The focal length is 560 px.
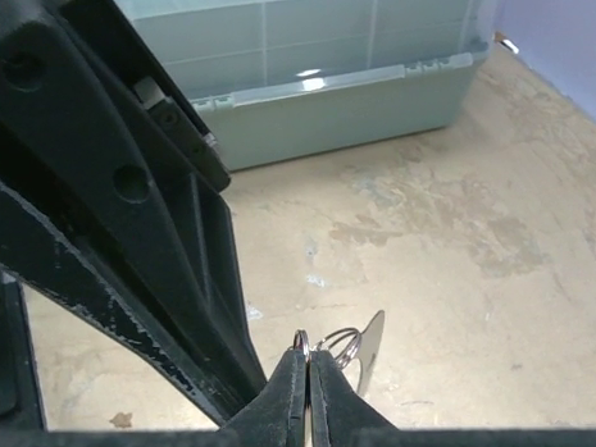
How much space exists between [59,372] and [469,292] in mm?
366

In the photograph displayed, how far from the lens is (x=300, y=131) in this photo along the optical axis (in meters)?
0.598

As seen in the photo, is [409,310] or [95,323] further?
[409,310]

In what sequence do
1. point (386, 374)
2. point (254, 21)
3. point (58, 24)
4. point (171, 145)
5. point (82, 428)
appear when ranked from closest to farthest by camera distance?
point (58, 24) < point (171, 145) < point (82, 428) < point (386, 374) < point (254, 21)

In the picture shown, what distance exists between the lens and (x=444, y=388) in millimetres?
451

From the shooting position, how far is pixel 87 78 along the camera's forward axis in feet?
0.380

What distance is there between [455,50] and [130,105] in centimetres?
52.2

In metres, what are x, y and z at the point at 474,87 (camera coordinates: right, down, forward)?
(0.245, -0.187, 0.768)

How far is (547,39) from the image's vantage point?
0.805 meters

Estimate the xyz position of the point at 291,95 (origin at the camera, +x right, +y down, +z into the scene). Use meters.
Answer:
(-0.006, -0.122, 0.541)

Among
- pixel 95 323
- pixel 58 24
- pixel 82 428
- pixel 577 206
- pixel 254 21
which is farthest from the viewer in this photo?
pixel 577 206

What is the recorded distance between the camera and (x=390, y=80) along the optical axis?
57.0 cm

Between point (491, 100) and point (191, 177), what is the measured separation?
26.13 inches

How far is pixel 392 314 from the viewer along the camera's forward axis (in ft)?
1.639

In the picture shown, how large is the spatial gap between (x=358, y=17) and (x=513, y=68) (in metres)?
0.383

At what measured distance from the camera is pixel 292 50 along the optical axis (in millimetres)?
526

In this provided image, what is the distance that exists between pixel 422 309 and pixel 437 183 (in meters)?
0.178

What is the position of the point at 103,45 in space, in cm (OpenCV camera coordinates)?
(-5.2, -4.8, 15.4)

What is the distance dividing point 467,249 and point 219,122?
276 millimetres

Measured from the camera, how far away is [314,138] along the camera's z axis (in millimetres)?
619

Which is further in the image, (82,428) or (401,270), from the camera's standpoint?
(401,270)

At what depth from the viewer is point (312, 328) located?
48.5 cm

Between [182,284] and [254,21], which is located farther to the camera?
[254,21]
